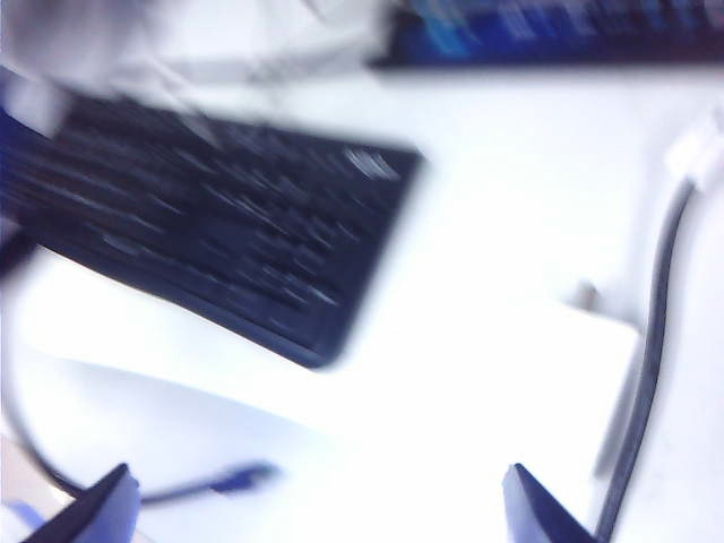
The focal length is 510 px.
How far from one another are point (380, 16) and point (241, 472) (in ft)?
1.03

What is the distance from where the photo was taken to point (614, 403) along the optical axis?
0.22 meters

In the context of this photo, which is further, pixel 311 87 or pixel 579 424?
pixel 311 87

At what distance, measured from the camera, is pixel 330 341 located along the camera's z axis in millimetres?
295

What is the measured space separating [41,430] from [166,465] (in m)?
0.15

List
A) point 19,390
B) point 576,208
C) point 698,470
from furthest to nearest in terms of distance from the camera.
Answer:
point 19,390 → point 576,208 → point 698,470

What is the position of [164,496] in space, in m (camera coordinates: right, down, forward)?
(-0.133, 0.148, 0.337)

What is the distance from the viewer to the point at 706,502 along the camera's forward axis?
0.680 feet

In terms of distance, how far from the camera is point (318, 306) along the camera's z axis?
302 millimetres

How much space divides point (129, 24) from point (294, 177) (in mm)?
347

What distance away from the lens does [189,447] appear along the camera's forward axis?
1.114 feet

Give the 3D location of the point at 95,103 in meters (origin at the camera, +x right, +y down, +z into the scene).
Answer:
(-0.248, -0.151, 0.470)

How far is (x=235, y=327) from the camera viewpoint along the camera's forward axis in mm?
326

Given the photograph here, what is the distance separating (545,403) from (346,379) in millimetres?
112

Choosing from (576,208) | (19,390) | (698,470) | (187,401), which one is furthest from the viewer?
(19,390)

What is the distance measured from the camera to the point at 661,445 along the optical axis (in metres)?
0.22

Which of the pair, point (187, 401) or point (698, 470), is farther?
point (187, 401)

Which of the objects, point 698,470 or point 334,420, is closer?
point 698,470

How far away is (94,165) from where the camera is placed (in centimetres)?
44.1

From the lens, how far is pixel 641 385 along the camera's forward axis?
0.726 feet

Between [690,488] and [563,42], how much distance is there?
8.97 inches

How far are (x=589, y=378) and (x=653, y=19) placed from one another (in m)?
0.19

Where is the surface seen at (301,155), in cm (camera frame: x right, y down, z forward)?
(-4.4, -7.5, 33.8)
